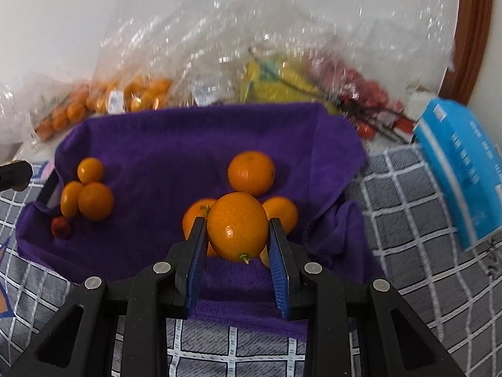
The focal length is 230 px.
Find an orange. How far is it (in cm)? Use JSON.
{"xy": [238, 222], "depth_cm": 10.5}
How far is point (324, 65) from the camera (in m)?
0.249
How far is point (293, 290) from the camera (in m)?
0.069
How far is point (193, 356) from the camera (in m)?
0.124
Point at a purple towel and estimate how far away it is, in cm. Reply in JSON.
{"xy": [165, 160], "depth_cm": 25.4}
